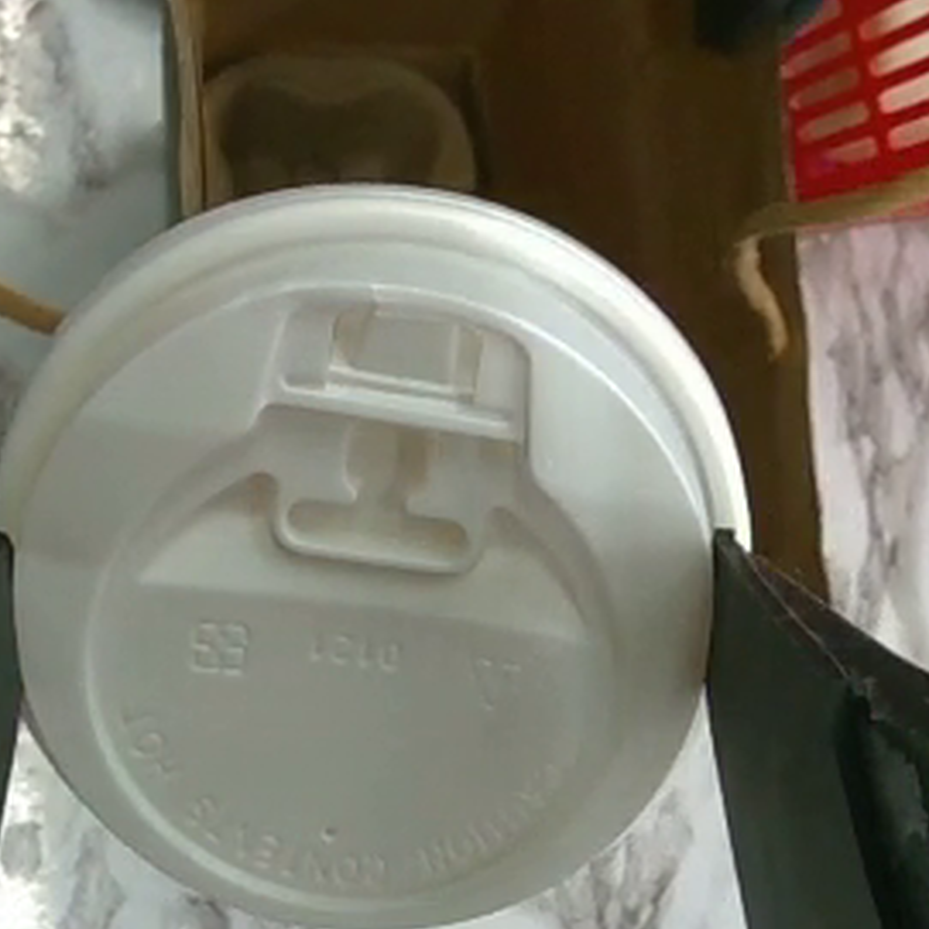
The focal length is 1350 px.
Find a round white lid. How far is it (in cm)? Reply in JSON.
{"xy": [368, 485], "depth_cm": 14.5}
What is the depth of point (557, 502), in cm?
14.3
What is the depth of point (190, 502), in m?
0.144
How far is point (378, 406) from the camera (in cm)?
14.0
